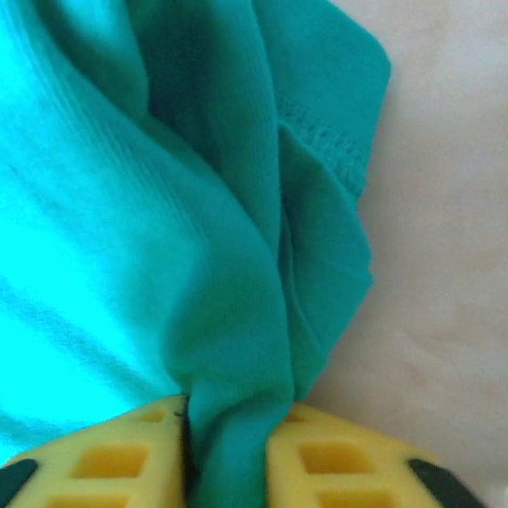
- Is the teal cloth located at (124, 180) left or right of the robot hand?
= left
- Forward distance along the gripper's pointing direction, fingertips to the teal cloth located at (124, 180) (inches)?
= 0.4
